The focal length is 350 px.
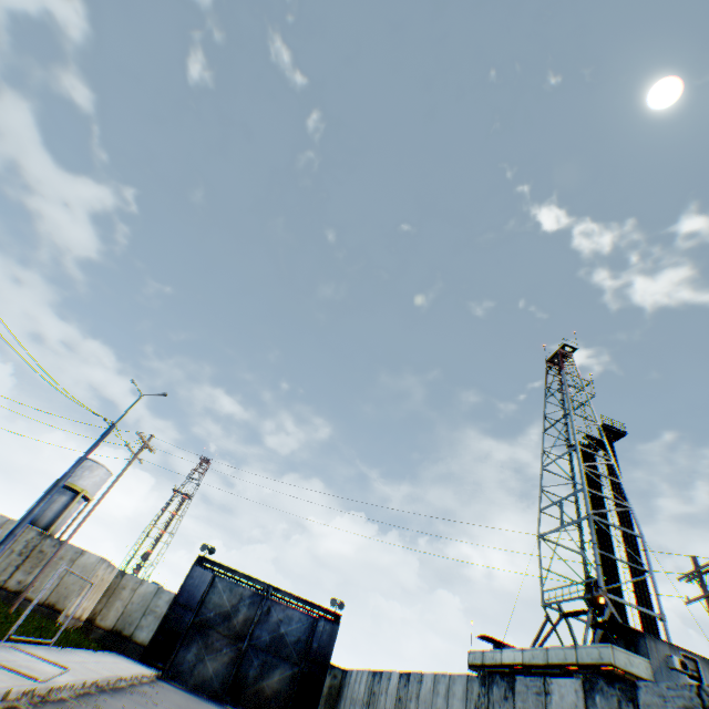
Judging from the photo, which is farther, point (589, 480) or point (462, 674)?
point (589, 480)

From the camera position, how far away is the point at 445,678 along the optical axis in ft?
38.8

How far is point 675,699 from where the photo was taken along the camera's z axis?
5621 millimetres

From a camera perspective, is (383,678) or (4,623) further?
(383,678)

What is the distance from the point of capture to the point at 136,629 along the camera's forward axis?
870 inches

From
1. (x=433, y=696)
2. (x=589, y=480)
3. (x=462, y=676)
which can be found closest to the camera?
(x=462, y=676)

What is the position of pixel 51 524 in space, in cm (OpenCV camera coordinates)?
(-3112, 1746, 3641)

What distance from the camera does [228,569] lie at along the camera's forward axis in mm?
25531

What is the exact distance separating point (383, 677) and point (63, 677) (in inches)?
521

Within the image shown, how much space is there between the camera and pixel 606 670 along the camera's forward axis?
1563 centimetres

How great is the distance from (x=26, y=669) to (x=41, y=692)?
1095mm

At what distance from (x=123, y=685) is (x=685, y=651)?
24477 millimetres

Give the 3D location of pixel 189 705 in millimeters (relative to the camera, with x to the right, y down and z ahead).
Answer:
(-7124, 15184, 15352)

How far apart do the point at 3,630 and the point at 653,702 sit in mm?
18453

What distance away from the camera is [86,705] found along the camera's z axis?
898cm

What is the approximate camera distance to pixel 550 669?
1831 centimetres

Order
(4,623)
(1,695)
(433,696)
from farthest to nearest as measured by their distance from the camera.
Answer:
(4,623)
(433,696)
(1,695)

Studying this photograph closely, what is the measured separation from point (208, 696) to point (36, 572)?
1236 centimetres

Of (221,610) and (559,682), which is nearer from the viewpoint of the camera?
(559,682)

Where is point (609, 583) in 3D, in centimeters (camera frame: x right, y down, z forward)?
(1882, 1686, 2612)

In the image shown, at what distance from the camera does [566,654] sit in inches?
702

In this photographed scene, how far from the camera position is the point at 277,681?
22188 millimetres

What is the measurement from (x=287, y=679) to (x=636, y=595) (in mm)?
23082
